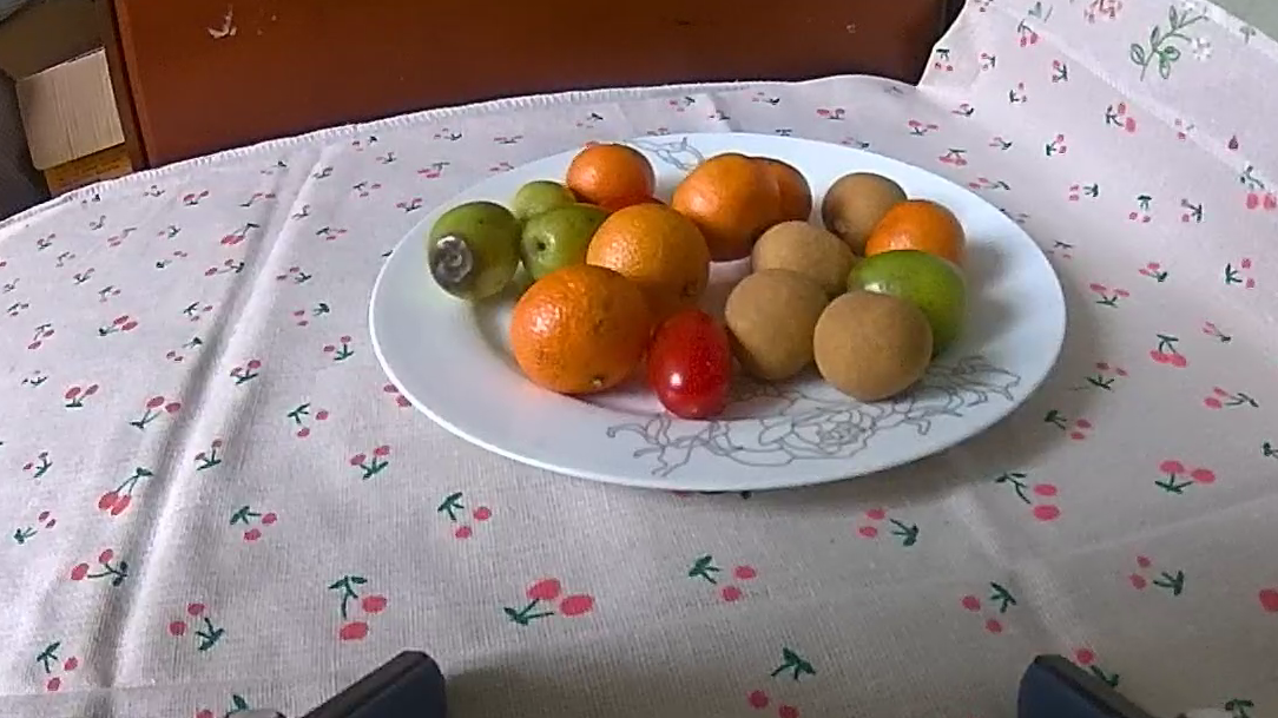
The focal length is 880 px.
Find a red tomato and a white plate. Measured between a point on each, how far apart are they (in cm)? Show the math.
Red tomato: pixel (693, 343), depth ≈ 20.6 cm
White plate: pixel (445, 354), depth ≈ 22.1 cm
Difference across the image ≈ 6.6 cm
Depth difference = 22.1 − 20.6 = 1.5 cm
Total distance = √(difference across the image² + depth difference²) = √(6.6² + 1.5²) = 6.8 cm
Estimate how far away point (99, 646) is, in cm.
15.5
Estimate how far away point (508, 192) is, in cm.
29.6
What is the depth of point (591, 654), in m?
0.162
